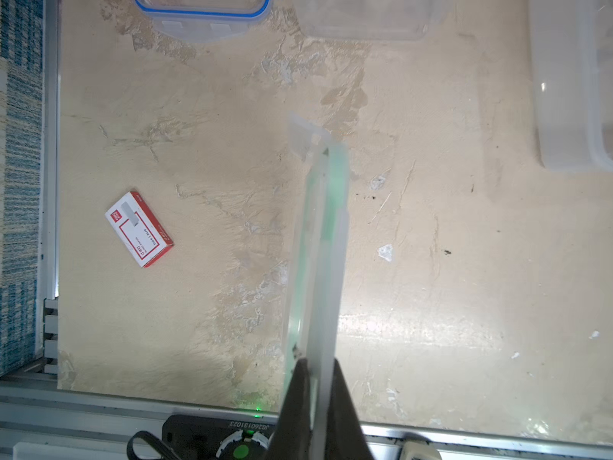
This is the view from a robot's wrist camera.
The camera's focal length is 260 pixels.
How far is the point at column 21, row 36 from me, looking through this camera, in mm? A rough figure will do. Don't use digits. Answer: Two hundred ninety millimetres
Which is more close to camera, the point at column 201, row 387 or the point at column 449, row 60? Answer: The point at column 449, row 60
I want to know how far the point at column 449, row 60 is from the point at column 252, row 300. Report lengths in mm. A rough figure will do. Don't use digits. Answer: Three hundred seventeen millimetres
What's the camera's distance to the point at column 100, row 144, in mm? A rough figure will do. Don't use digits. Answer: Three hundred two millimetres
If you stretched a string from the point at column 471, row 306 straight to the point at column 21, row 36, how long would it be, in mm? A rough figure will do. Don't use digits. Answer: Five hundred fifty-six millimetres
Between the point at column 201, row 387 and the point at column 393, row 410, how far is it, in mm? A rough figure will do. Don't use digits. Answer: Two hundred eighteen millimetres
